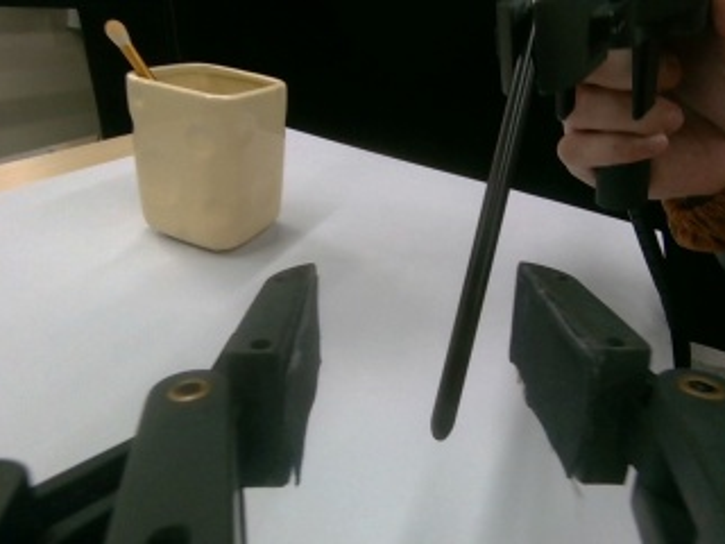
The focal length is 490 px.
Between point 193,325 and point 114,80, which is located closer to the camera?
point 193,325

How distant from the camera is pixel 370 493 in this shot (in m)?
0.204

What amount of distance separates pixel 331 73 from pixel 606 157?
28.54 inches

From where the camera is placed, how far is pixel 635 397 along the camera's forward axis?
71 millimetres

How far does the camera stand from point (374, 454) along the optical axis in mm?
221

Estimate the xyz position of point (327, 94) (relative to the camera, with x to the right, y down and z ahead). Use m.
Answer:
(-0.064, -0.321, 0.883)

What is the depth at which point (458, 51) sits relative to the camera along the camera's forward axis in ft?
2.418

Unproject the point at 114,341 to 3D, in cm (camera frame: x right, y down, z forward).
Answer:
(-13.2, 3.7, 26.0)

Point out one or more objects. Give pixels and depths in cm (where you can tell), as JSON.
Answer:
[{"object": "beige square cup", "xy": [209, 155], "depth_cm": 30.5}, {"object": "wooden utensil", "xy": [128, 44], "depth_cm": 29.7}, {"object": "thin black handle", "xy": [479, 261]}]

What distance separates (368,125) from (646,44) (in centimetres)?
72.9

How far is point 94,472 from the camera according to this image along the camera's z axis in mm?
65

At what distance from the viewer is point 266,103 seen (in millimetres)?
320

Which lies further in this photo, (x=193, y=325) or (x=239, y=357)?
(x=193, y=325)

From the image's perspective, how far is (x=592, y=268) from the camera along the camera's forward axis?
405 millimetres

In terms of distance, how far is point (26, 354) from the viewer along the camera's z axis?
0.800 feet

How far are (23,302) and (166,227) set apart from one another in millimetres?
99

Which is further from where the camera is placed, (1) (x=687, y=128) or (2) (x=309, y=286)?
(1) (x=687, y=128)

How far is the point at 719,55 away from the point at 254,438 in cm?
25.2
